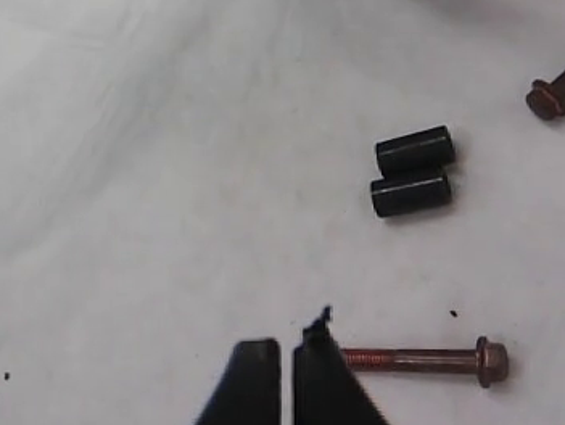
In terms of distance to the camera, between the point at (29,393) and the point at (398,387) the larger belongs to the point at (29,393).
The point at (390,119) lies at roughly 15.5 inches from the camera.
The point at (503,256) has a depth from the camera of 13.9 inches.
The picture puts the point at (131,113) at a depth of 17.9 inches.
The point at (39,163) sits 18.4 inches from the camera.
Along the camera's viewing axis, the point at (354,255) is 14.9 inches out.
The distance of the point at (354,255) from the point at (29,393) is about 7.3 inches.
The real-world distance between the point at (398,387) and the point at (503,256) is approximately 2.9 inches.
